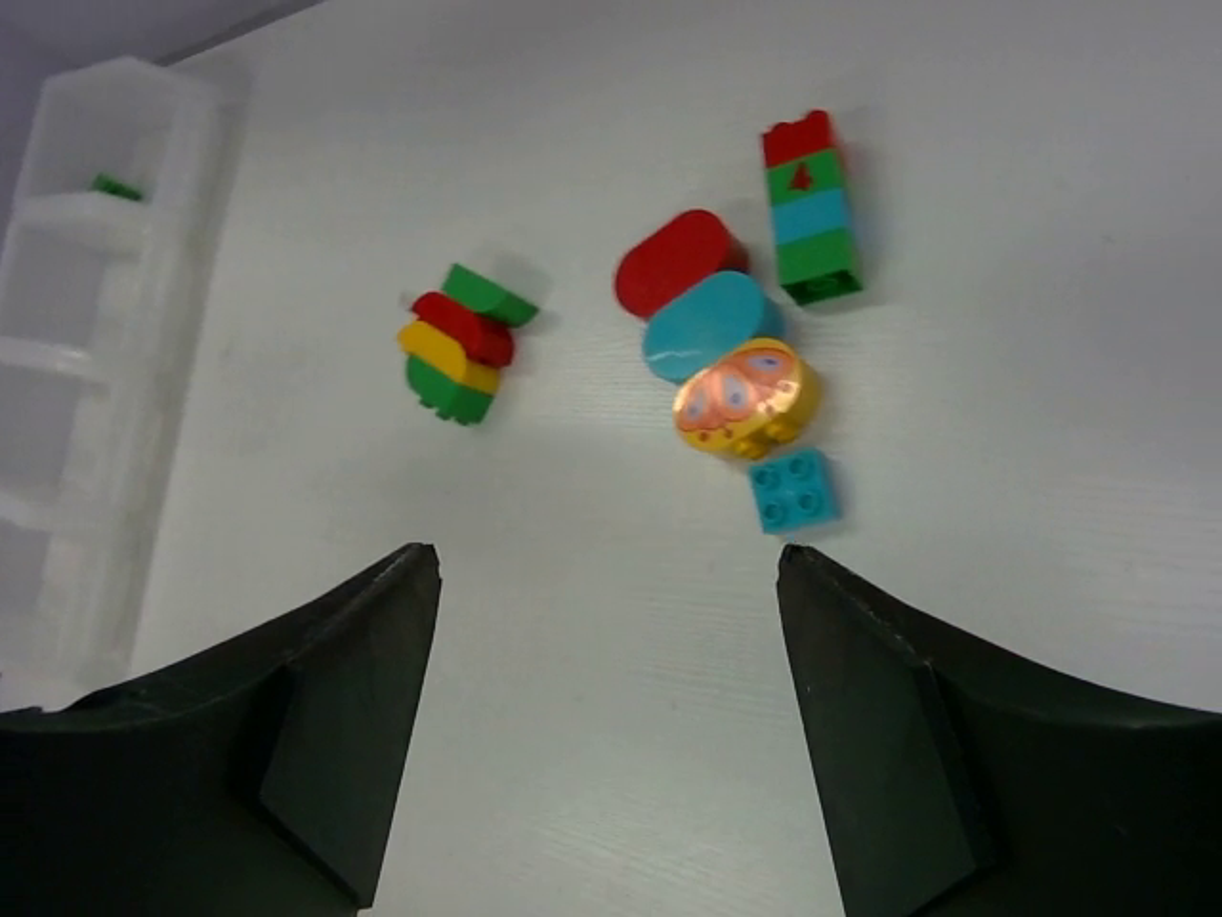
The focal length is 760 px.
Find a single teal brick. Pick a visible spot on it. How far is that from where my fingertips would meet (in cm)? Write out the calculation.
Where the fingertips would meet: pixel (604, 561), depth ≈ 14.9 cm
Single teal brick: pixel (791, 491), depth ≈ 32.7 cm
Ahead = object depth - fingertip depth = 32.7 - 14.9 = 17.8 cm
Right of the fingertips ≈ 8.1 cm
Down from the fingertips ≈ -0.5 cm
Straight-line distance = √(ahead² + right² + down²) = √(17.8² + 8.1² + (-0.5)²) = 19.6 cm
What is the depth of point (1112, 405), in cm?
28.8
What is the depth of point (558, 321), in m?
0.428
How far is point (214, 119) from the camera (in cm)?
60.9
